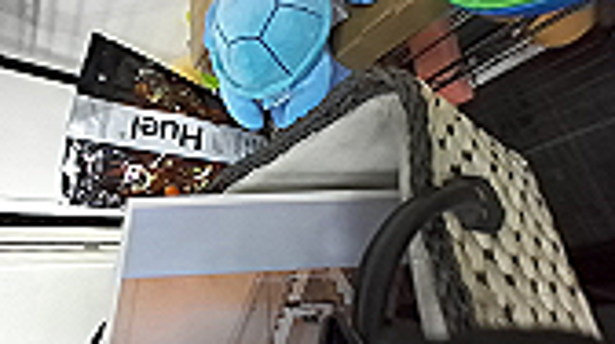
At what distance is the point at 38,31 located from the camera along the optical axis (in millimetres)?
649

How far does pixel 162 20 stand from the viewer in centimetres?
64.7

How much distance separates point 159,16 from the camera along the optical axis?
638mm

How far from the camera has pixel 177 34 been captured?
27.03 inches
